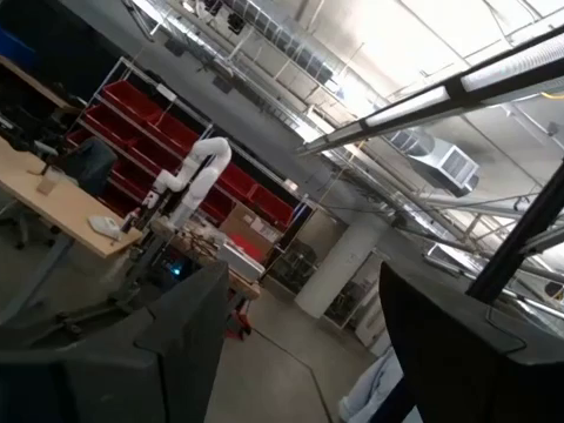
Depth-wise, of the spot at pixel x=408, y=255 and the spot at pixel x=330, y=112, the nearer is the spot at pixel x=330, y=112.
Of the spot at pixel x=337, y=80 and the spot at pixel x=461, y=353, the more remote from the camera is the spot at pixel x=337, y=80.
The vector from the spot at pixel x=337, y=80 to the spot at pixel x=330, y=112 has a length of 104 centimetres.
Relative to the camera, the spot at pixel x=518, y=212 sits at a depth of 297 centimetres.
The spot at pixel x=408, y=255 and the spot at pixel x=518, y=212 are 266 centimetres apart.
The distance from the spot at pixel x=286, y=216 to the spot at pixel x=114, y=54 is 287 centimetres.
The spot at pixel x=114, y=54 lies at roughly 458 centimetres from the camera.
